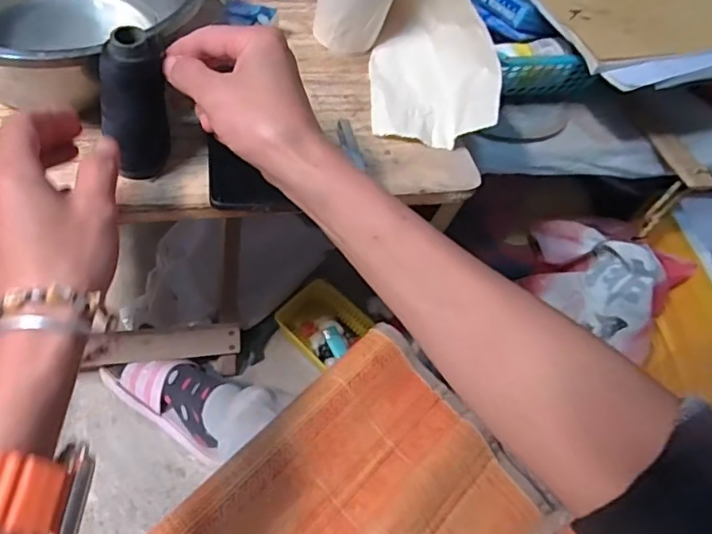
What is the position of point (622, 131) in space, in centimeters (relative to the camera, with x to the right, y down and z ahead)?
(31.8, -17.3, 75.9)

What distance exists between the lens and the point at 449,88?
19.90 inches

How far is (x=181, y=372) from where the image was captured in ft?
2.534

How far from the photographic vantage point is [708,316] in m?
0.875

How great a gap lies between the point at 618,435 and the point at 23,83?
1.289 feet

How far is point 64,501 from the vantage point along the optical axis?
0.210 meters

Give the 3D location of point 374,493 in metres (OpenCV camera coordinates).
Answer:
(0.007, 0.155, 0.427)

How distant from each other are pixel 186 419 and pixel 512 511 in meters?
0.471

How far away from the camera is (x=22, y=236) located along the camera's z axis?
225 millimetres

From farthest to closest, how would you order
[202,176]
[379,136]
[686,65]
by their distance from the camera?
[686,65] → [379,136] → [202,176]

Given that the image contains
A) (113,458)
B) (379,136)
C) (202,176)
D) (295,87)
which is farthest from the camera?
(113,458)

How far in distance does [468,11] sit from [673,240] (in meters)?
0.586

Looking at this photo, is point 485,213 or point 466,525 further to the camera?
point 485,213

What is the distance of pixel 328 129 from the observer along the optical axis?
461mm

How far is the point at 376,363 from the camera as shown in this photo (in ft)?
1.534

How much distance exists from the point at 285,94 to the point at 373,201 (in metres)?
0.076

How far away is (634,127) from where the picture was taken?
759 millimetres

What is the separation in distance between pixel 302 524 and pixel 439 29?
42.5cm

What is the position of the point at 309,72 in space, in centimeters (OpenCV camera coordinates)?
(-4.2, -17.4, 48.8)

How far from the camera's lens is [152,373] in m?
0.775

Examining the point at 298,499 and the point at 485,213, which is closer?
the point at 298,499

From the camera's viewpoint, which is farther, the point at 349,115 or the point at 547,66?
the point at 547,66

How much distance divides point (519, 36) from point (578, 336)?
1.613 feet
